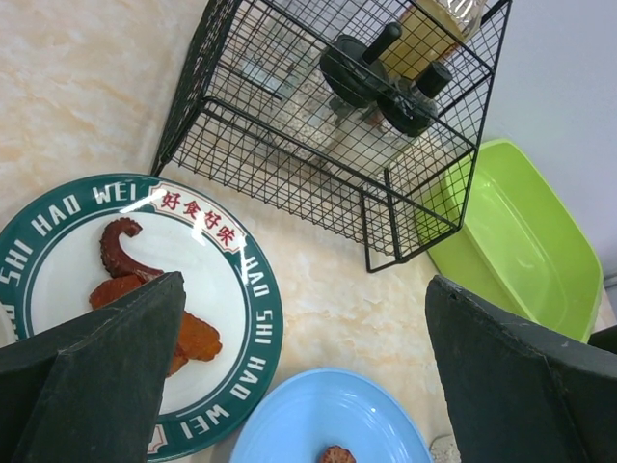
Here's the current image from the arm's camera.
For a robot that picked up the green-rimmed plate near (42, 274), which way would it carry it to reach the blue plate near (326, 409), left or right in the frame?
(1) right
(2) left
(1)
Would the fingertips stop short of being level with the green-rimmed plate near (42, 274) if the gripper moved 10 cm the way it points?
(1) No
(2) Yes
(1)
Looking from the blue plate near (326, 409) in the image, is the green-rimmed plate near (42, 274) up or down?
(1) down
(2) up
(2)
